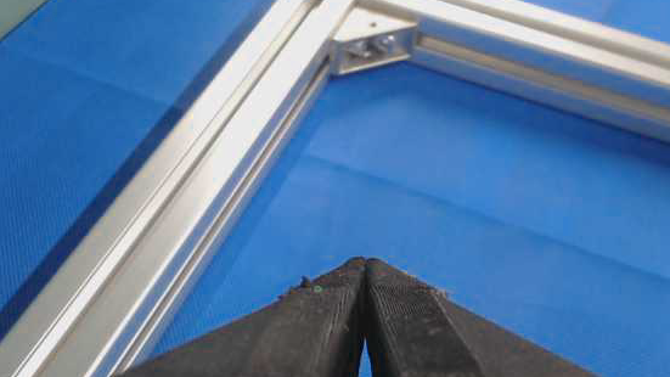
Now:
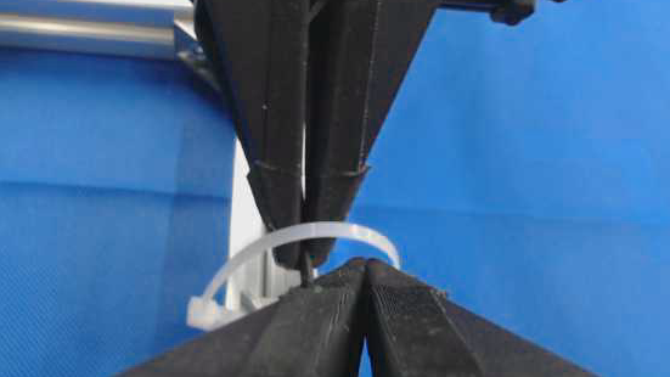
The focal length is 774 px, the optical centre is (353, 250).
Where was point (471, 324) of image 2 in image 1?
on the gripper
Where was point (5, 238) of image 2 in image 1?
[650, 333]
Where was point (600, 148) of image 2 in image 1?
out of view
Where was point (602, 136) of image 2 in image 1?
out of view
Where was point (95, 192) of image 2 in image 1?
out of view
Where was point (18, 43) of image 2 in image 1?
[645, 130]
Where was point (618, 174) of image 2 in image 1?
out of view
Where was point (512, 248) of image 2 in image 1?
out of view
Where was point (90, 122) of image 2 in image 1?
out of view
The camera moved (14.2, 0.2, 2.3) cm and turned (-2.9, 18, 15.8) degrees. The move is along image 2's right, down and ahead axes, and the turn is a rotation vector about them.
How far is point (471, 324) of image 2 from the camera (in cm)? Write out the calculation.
Same point in image 1: it moves with the camera, so can't triangulate
Depth by eye ~ 9.8 cm
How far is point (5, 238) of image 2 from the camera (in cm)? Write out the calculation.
Same point in image 1: (650, 333)
Lens distortion: small
Without the rotation = (650, 333) rotated by (2.9, -18, -15.8) degrees = (401, 243)
Shift in x = 401 - 5 = 396 px
Pixels from centre = 401 - 353 = 48 px
Depth = (focal length * move right - pixels from centre * move ahead) / shift = (774 * 14.2 - 48 * 2.3) / 396 = (10990.8 - 110.4) / 396 = 10880.4 / 396 = 27.5 cm
